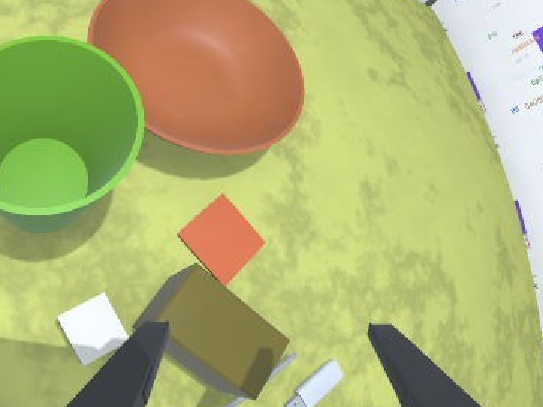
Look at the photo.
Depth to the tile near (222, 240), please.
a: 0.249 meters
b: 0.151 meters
a
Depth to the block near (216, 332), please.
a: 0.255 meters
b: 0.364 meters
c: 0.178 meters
c
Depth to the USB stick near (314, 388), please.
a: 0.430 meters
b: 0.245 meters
b
